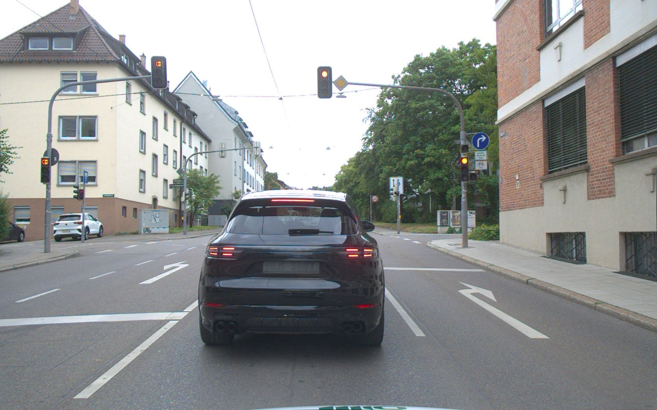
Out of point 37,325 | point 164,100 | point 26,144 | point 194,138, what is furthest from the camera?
point 194,138

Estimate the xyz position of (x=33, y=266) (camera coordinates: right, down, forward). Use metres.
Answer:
(-8.51, 1.76, 15.63)

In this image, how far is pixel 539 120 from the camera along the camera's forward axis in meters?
16.5

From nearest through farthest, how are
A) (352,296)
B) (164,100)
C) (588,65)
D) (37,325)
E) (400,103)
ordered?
(352,296) → (37,325) → (588,65) → (400,103) → (164,100)

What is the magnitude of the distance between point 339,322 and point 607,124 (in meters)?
10.0

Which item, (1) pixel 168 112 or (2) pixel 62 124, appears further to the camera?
(1) pixel 168 112

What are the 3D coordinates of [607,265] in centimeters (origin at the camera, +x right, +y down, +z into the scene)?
(626, 139, 1262)

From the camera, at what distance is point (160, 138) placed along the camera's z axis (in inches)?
1860

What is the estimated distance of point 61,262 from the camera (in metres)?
17.2

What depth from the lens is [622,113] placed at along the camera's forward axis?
12262 millimetres

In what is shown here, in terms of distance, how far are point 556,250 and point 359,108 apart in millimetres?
41498

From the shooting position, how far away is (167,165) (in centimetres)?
4925

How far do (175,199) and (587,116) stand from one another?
143ft

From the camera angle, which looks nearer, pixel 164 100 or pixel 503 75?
pixel 503 75

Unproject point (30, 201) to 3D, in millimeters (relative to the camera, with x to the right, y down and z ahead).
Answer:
(-20127, 1, 36634)

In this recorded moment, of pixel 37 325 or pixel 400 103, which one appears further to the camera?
pixel 400 103

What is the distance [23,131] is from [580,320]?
38339 millimetres

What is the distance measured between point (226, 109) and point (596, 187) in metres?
61.4

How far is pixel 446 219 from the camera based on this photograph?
120 feet

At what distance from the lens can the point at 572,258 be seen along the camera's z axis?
14.5 meters

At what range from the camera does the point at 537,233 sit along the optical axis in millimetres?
16637

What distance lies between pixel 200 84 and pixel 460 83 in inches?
1476

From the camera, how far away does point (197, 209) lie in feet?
174
